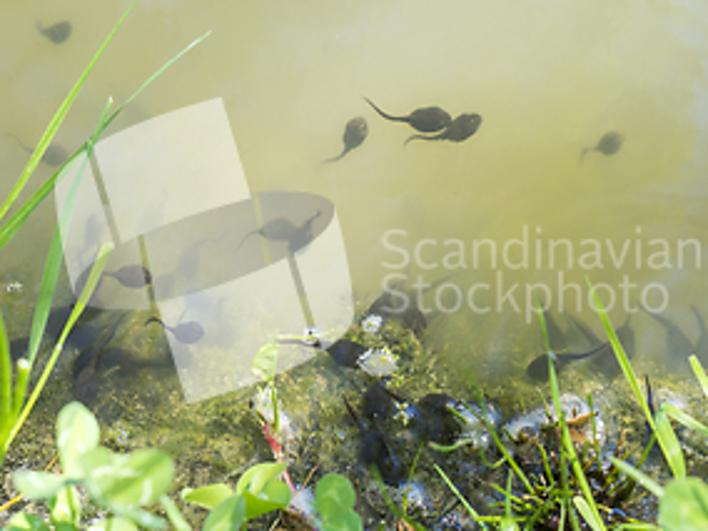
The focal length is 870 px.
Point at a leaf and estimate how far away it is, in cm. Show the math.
Location: (133, 479)
Opposite edges: (93, 492), (173, 467)
Apparent size = √((173 − 93)² + (492 − 467)²) = 84 px
Physical size ≈ 1.9 cm
Depth = focal length × physical size / apparent size = 870 × 1.9 / 84 = 19.7 cm
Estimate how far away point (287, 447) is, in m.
0.323
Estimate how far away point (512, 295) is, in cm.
37.3
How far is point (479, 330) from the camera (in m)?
0.363
